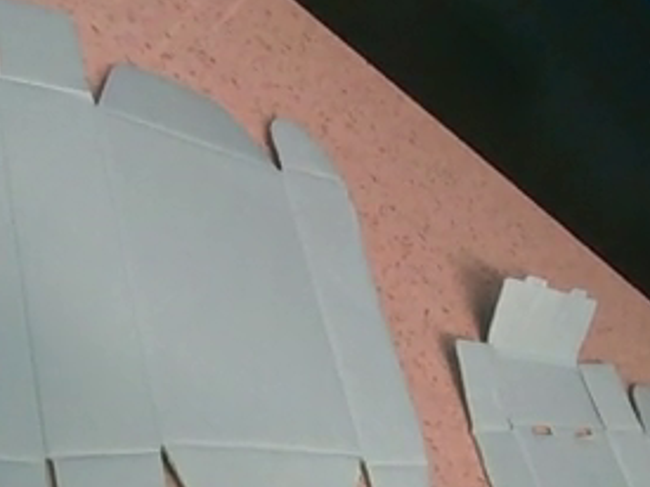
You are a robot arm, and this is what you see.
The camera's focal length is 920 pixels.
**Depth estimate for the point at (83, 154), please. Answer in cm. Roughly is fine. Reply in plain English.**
Close to 35 cm.

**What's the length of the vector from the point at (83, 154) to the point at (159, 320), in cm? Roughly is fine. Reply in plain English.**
The distance is about 7 cm.

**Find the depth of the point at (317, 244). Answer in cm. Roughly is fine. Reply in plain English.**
It's roughly 42 cm from the lens.

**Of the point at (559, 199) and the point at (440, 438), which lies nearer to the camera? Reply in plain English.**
The closer one is the point at (440, 438).

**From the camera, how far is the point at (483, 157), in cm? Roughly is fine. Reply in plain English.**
Estimated at 62 cm.

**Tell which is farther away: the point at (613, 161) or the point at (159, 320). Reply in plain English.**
The point at (613, 161) is the more distant one.

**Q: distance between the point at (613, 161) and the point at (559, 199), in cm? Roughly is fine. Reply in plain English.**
About 4 cm.

